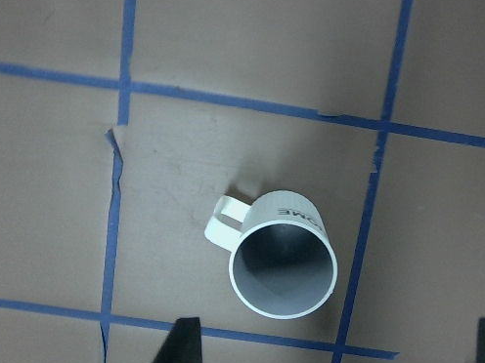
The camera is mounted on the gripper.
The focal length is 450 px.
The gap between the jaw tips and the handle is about 0.237 metres.
